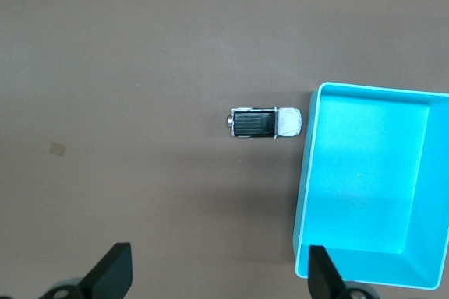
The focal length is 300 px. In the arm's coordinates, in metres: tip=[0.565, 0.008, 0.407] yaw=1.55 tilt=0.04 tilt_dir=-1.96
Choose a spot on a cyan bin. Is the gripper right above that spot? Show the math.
Cyan bin: at (302, 189)
Spot straight below the gripper: (242, 151)
Offset right in the image: about 0.102 m
Offset up in the image: about -0.055 m
Image right, in the arm's axes = (cos(yaw), sin(yaw)) = (cos(1.55), sin(1.55)) = (0.021, 1.000)
Image up, in the arm's axes = (-sin(yaw), cos(yaw)) = (-1.000, 0.021)
Move = offset right * image right + offset up * image up = 0.102 * (0.021, 1.000) + (-0.055) * (-1.000, 0.021) = (0.057, 0.101) m
New position = tip + move = (0.565, 0.008) + (0.057, 0.101) = (0.622, 0.109) m
Length of the move = sqrt(0.057^2 + 0.101^2) = 0.116 m
Lined up (within 0.02 m)? 0.116 >= 0.02, so no
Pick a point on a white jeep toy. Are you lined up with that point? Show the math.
White jeep toy: at (263, 121)
Spot straight below the gripper: (242, 151)
Offset right in the image: about 0.039 m
Offset up in the image: about 0.059 m
Image right, in the arm's axes = (cos(yaw), sin(yaw)) = (cos(1.55), sin(1.55)) = (0.021, 1.000)
Image up, in the arm's axes = (-sin(yaw), cos(yaw)) = (-1.000, 0.021)
Move = offset right * image right + offset up * image up = 0.039 * (0.021, 1.000) + 0.059 * (-1.000, 0.021) = (-0.058, 0.040) m
New position = tip + move = (0.565, 0.008) + (-0.058, 0.040) = (0.507, 0.048) m
Length of the move = sqrt((-0.058)^2 + 0.040^2) = 0.070 m
Lined up (within 0.02 m)? 0.070 >= 0.02, so no
